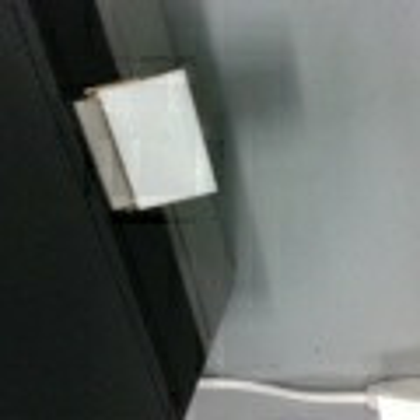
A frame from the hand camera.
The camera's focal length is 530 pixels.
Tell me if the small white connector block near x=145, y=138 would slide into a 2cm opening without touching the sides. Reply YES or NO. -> NO
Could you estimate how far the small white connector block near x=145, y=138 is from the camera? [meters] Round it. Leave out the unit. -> 0.19
